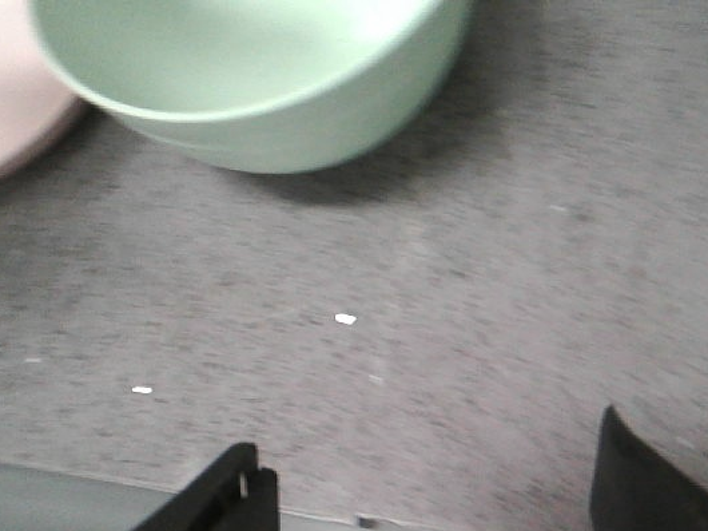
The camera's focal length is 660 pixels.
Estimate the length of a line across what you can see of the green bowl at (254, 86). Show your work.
Actual size ≈ 14.6 cm
Opposite edges: (70, 86), (436, 86)
Apparent size = 436 − 70 = 366 px
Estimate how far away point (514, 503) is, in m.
0.263
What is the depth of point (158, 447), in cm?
29.9
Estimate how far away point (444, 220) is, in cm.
31.6
